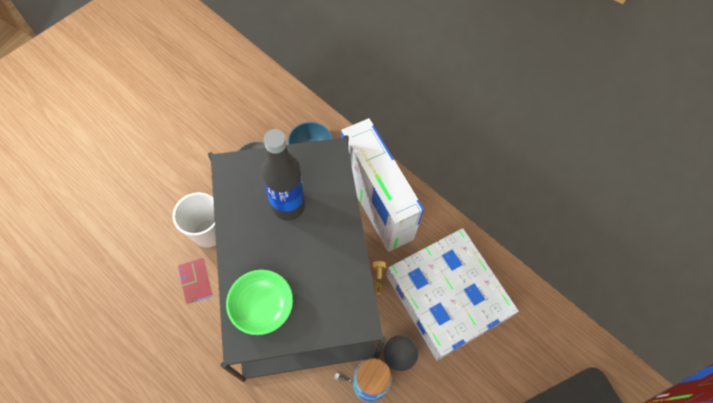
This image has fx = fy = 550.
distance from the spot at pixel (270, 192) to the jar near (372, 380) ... 36.5 cm
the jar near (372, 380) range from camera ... 93.4 cm
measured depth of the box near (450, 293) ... 106.7 cm
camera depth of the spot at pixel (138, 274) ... 112.3 cm
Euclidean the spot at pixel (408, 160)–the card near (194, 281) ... 110.0 cm
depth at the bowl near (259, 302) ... 90.2 cm
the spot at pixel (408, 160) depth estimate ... 203.1 cm
